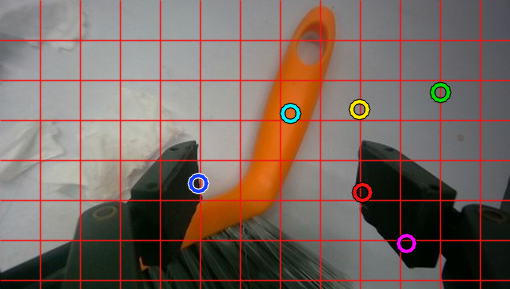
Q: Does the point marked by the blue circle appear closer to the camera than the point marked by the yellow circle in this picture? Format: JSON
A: {"value": true}
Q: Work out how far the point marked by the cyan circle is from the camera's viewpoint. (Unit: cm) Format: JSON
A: {"value_cm": 13}
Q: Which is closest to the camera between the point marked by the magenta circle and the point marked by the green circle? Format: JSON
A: {"value": "point marked by the magenta circle"}
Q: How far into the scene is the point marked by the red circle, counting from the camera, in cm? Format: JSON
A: {"value_cm": 9}
